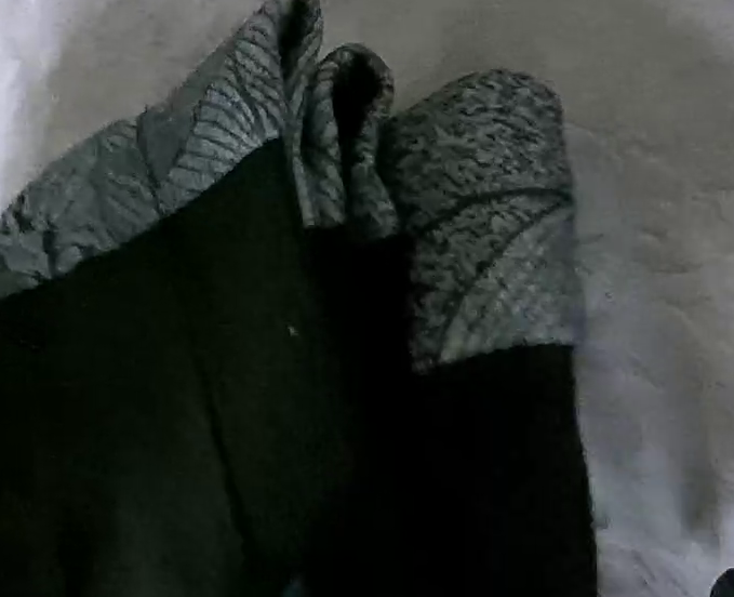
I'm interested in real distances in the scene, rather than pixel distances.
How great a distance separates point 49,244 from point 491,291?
13.1cm

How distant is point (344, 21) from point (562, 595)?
16.1cm

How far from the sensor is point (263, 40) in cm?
12.2

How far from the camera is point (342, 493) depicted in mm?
106

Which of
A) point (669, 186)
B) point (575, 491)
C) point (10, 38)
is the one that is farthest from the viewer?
point (10, 38)

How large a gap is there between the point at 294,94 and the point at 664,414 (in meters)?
0.098

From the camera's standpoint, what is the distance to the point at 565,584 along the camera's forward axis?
0.315 feet

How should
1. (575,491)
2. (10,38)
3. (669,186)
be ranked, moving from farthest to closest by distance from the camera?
1. (10,38)
2. (669,186)
3. (575,491)

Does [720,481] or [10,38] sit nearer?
[720,481]

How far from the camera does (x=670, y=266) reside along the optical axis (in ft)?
0.414

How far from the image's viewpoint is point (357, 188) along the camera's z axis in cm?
12.0

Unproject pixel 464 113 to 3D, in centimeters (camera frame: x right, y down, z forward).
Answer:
(1.7, -3.5, 12.1)

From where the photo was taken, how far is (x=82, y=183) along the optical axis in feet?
0.549

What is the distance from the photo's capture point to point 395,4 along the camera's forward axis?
0.568ft

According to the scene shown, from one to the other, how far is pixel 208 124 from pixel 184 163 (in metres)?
0.011

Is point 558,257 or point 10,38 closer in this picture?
point 558,257

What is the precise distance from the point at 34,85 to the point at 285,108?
0.836ft

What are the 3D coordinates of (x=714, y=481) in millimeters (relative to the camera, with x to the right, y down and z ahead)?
(73, 38, 122)

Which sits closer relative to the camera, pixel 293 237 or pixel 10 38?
pixel 293 237

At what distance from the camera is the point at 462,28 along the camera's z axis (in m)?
0.160

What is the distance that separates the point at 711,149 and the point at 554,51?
0.044 m

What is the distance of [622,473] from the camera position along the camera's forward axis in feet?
0.436

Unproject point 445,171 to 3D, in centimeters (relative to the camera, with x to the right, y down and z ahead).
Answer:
(1.3, -2.3, 11.7)
